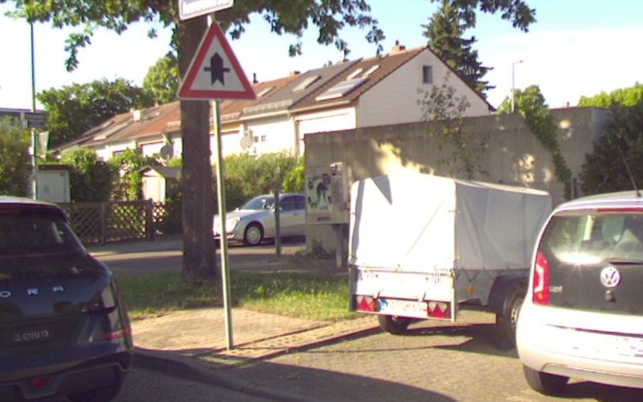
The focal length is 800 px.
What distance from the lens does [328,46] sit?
40.8 ft

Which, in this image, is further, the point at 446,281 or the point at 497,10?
the point at 497,10

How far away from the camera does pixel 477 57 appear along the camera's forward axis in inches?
2519

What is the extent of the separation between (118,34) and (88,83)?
64556 millimetres

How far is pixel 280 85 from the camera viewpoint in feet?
163

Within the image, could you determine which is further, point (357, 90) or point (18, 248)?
point (357, 90)

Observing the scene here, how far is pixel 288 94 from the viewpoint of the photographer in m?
45.9

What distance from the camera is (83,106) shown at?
238 ft

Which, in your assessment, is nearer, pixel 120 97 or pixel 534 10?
pixel 534 10

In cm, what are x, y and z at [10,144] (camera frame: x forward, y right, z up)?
(2203, -841, 149)

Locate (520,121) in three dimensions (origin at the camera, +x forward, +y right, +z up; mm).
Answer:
(12387, 3093, 1196)

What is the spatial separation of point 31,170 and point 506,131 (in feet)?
49.2

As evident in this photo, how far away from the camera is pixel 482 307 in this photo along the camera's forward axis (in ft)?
25.9

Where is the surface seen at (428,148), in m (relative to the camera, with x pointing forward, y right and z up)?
(13.60, 1.82, 0.86)

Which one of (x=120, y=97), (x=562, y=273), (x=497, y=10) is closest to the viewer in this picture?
(x=562, y=273)

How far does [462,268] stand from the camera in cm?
704

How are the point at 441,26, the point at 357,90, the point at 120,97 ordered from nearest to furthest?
the point at 357,90, the point at 441,26, the point at 120,97

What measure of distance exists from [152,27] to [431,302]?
6.94m

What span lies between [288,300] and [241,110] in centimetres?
3924

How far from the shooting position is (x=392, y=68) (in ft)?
131

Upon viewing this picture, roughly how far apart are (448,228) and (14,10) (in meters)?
6.09

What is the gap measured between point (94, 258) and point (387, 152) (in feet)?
32.0

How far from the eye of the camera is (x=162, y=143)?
2144 inches
